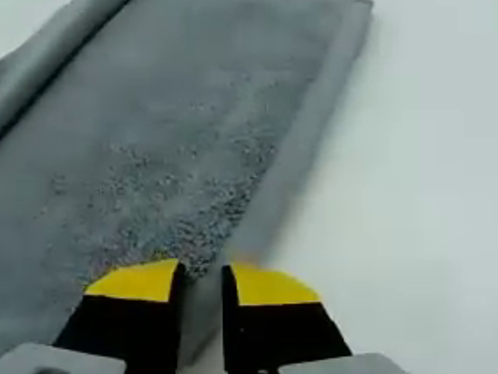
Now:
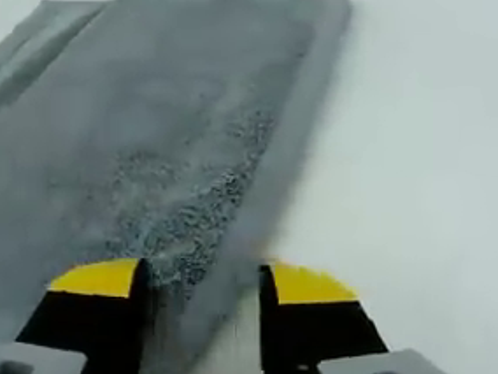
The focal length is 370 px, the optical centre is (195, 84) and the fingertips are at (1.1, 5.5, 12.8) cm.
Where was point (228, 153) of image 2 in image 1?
[232, 167]
